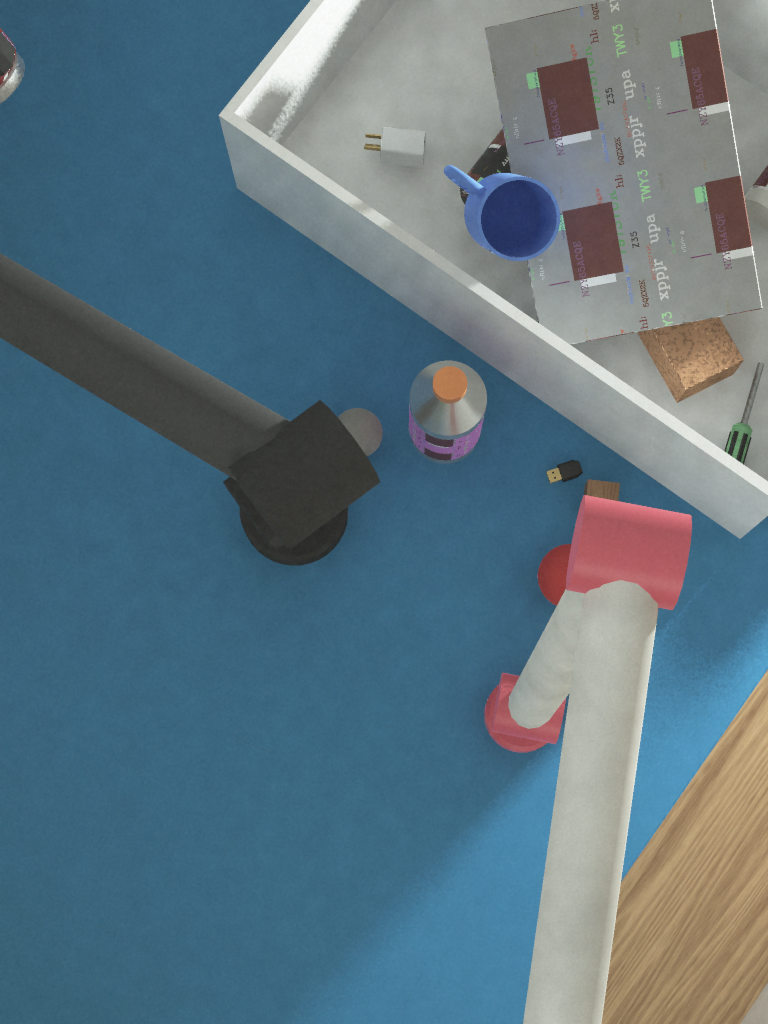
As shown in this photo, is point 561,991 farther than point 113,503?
No

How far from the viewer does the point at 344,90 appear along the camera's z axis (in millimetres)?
1647

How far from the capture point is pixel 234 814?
151.6cm

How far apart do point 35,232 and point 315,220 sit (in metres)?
0.289

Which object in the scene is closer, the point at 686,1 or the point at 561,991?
the point at 561,991

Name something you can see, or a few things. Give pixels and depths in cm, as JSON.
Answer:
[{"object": "mug", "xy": [509, 213], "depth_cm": 148.3}, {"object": "box", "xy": [692, 355], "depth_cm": 153.9}]

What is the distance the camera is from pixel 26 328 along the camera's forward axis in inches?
50.61

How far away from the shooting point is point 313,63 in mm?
1565

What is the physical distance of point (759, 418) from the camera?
1579mm

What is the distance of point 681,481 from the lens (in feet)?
4.991

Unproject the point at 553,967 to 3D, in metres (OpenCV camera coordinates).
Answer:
(0.087, 0.234, 0.845)

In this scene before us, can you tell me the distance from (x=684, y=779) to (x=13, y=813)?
62.1cm

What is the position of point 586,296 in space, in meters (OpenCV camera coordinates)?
(0.184, -0.196, 1.495)

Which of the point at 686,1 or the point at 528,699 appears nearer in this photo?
the point at 528,699

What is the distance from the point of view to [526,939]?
4.896 ft

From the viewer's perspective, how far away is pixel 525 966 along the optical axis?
4.881ft

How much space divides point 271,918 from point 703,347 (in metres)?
0.662

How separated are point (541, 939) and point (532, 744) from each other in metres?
0.640
